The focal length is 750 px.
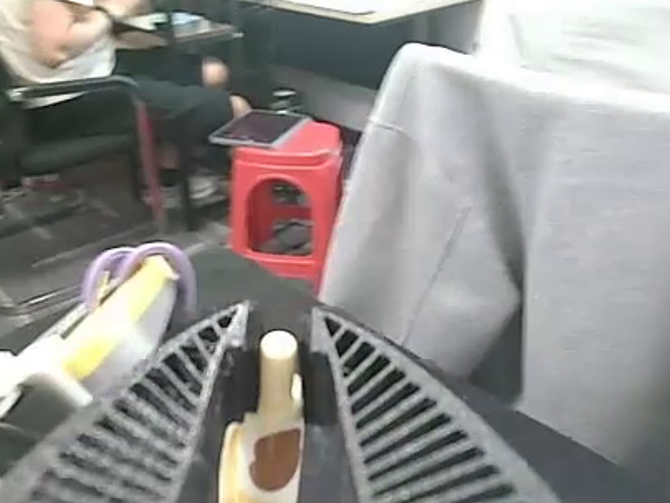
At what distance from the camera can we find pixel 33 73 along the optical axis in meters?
1.99

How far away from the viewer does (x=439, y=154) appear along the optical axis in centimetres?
74.0

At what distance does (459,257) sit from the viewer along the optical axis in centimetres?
75.7

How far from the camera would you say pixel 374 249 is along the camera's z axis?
75.3 cm

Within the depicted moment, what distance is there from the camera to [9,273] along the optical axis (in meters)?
2.20

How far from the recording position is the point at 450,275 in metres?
0.76

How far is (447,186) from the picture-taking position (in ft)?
2.43
